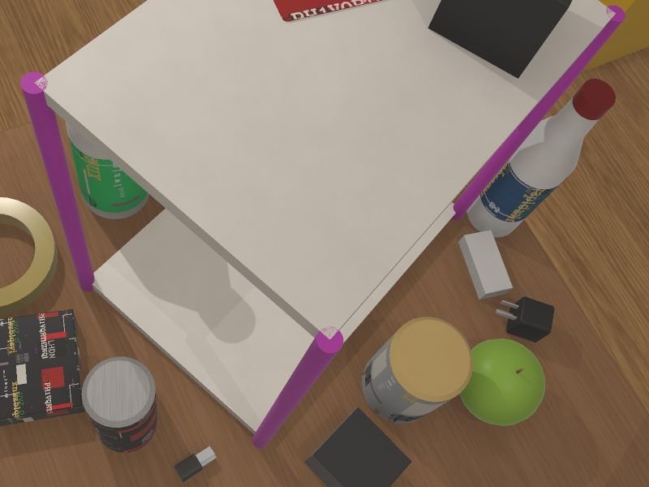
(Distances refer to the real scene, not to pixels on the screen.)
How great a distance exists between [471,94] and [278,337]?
0.33 m

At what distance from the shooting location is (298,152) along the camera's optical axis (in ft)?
1.46

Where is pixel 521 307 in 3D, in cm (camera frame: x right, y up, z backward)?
(19.7, -6.4, -76.9)

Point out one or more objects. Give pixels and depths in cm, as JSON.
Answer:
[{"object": "plug", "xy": [194, 463], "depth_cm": 67.0}]

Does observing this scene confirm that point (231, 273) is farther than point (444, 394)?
Yes

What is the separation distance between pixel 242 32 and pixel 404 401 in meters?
0.34

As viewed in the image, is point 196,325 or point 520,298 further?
point 520,298

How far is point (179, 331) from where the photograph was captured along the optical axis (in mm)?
714

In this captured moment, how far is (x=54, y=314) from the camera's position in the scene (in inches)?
26.92

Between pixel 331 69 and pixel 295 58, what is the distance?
0.02m

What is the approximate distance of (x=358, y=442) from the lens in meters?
0.67

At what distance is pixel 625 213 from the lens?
1.74m

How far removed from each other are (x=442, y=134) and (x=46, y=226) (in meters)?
0.42

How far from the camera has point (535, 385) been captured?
0.70 meters

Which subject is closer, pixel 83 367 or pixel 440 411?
pixel 83 367

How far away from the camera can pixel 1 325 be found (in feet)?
2.20

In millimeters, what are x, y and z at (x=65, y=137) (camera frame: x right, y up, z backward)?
(-265, 108, -785)

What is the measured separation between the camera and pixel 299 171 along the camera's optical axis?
441 mm
